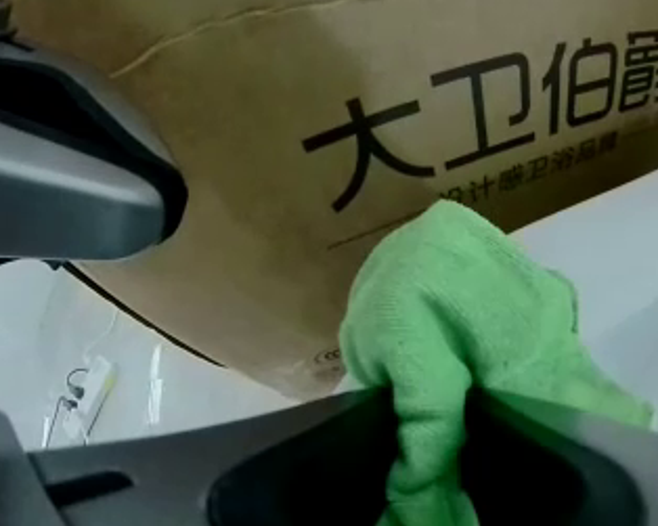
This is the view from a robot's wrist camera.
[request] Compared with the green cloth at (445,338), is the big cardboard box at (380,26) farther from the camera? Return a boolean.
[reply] true
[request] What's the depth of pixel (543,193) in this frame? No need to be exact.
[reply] about 24 cm
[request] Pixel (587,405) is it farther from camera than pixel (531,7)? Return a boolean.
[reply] false
